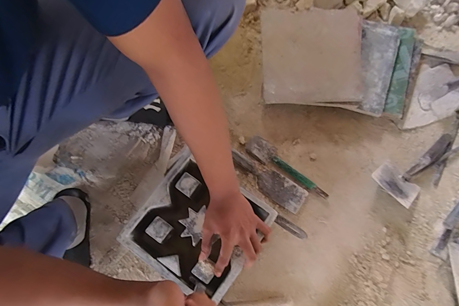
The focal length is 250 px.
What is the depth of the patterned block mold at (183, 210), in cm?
53.8
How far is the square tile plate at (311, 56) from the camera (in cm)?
64.5
